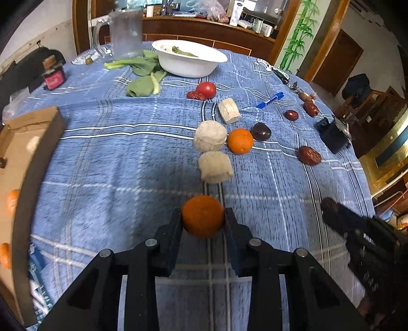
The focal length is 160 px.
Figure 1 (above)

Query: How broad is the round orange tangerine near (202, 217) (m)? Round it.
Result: 0.03 m
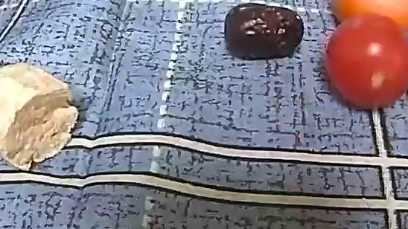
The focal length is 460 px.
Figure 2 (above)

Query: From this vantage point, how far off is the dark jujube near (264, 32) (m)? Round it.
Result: 0.15 m
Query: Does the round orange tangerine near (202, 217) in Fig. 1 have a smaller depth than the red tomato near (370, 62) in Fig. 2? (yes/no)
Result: Yes
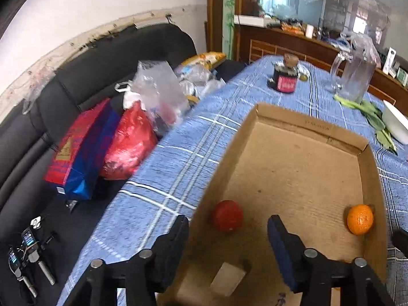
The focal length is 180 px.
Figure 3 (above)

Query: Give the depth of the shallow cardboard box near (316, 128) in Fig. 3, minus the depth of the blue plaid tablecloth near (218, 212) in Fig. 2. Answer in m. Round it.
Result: 0.13 m
